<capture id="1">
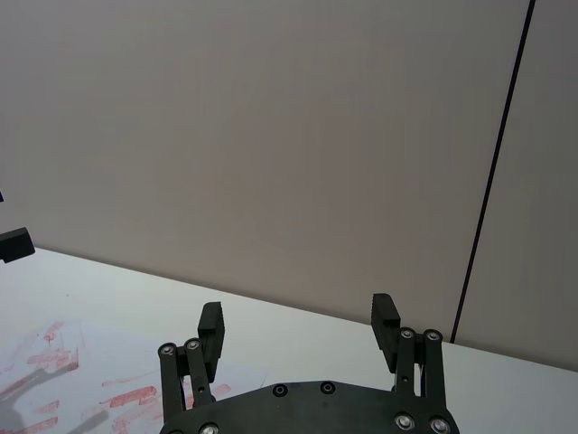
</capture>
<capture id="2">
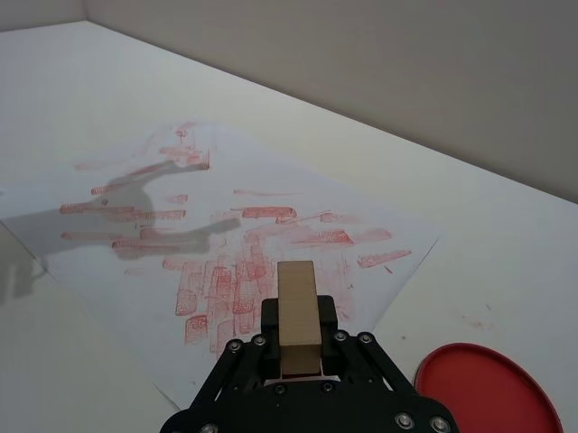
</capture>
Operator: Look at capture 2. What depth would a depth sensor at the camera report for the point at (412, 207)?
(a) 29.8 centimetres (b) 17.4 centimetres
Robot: a
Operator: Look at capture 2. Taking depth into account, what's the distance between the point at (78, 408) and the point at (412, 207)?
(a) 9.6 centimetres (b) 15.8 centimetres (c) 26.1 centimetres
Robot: c
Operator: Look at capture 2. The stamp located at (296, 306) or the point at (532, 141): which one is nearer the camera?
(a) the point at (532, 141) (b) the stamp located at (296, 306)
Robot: b
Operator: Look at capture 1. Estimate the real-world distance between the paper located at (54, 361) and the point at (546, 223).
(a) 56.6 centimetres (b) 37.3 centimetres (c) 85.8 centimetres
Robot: a
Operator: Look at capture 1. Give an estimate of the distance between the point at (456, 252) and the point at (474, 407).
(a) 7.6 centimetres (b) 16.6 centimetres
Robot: b
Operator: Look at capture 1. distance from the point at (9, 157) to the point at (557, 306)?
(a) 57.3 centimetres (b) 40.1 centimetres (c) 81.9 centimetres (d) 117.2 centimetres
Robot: c
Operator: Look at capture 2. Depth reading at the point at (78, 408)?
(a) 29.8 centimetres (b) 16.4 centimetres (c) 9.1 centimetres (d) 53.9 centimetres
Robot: b
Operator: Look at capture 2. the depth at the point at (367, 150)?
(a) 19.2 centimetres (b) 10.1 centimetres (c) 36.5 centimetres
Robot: c
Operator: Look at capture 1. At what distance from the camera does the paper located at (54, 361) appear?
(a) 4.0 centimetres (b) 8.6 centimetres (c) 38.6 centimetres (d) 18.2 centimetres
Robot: c
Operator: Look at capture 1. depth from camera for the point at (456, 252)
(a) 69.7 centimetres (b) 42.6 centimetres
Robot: b
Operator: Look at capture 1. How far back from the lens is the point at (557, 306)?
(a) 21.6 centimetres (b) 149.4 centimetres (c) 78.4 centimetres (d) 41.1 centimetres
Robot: d
